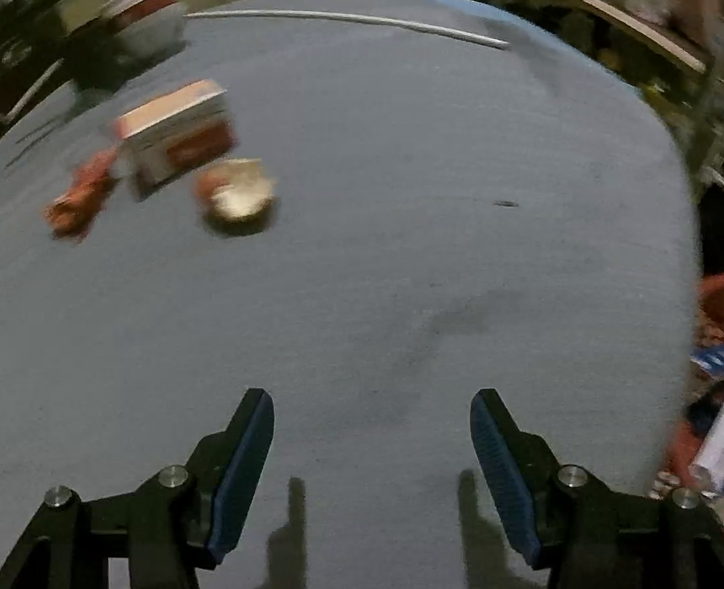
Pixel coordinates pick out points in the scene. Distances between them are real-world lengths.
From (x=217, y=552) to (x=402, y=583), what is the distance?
0.322ft

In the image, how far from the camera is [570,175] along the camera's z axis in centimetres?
23.5

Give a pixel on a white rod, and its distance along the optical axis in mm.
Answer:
[351, 17], 422 mm

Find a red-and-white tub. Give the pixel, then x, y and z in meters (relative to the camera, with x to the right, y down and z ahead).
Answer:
(147,15), at (-0.270, -0.347, 0.370)

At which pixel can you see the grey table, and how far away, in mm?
(370,235), 221 mm

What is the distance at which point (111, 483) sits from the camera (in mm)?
155

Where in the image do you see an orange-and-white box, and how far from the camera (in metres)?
[177, 138], 0.257 metres

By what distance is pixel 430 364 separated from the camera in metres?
0.177

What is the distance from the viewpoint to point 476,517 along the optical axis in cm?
13.9

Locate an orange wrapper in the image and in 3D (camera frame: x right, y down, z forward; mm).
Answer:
[80,195], at (-215, -75, 251)

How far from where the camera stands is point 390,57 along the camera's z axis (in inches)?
13.73

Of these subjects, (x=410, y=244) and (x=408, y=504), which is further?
(x=410, y=244)

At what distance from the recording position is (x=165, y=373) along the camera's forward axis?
0.612ft

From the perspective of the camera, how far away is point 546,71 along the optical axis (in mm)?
311

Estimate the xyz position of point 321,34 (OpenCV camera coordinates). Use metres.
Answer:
(-0.048, -0.301, 0.405)

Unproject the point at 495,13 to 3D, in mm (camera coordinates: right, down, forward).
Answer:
(168, -357, 411)

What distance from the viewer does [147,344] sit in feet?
0.645

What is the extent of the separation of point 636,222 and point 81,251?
0.374m

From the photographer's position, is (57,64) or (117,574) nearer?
(117,574)

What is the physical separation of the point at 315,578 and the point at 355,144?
0.255m

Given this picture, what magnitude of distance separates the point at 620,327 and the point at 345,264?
14.6cm

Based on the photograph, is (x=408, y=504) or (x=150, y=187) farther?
(x=150, y=187)

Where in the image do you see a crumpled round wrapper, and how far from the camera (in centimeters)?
(237, 191), 22.7 centimeters
